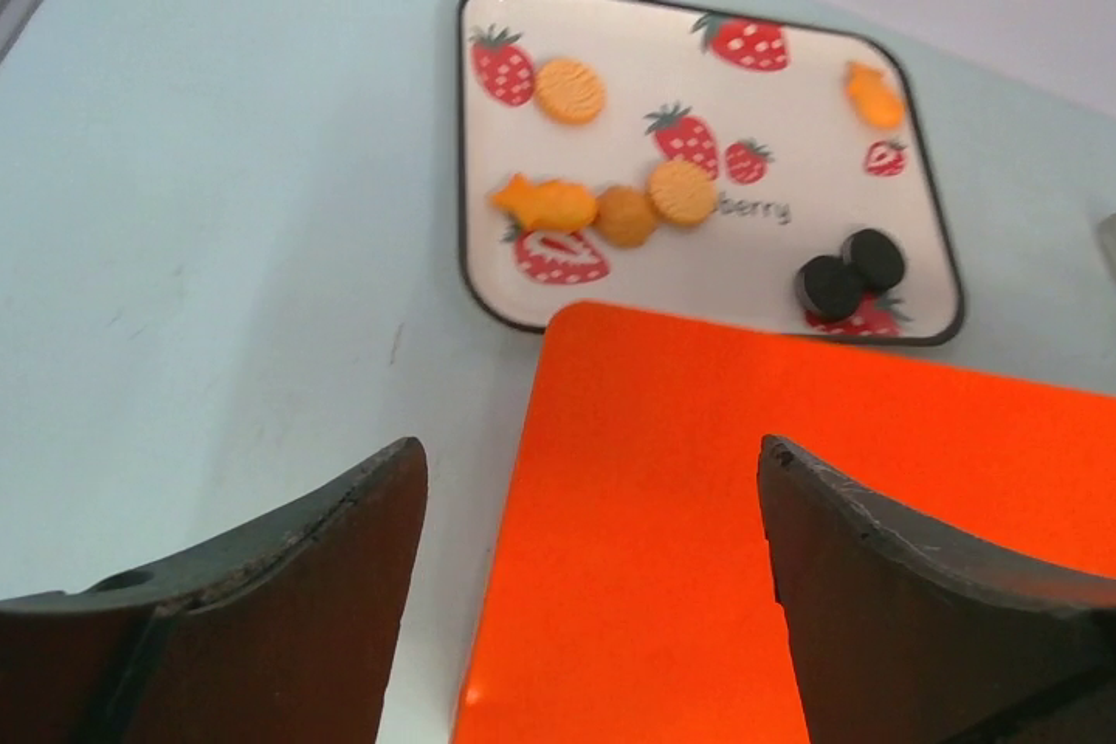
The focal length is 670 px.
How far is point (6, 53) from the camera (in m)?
0.37
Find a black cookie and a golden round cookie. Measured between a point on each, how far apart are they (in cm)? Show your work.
Black cookie: at (830, 285), depth ≈ 44.5 cm
Golden round cookie: at (569, 86), depth ≈ 44.5 cm
Gap across the image ≈ 22.0 cm
Depth gap = 44.5 − 44.5 = 0.0 cm
Distance = √(gap across the image² + depth gap²) = √(22.0² + 0.0²) = 22.0 cm
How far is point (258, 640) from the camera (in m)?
0.08
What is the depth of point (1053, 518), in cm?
22.4
